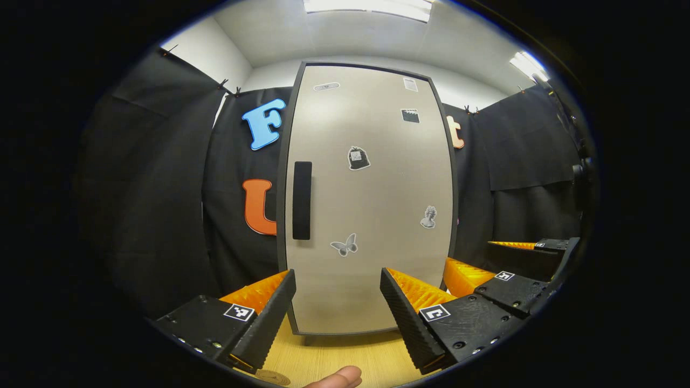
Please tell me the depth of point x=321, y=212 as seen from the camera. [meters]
0.299 m or so.
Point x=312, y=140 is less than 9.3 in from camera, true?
No
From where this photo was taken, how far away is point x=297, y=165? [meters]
Maybe 0.277 m.
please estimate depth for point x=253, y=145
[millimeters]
Point x=253, y=145 sits about 777 mm away.
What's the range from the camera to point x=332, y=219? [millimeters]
It's about 301 mm away.
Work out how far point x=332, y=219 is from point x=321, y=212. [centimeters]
I get 2.4 cm.
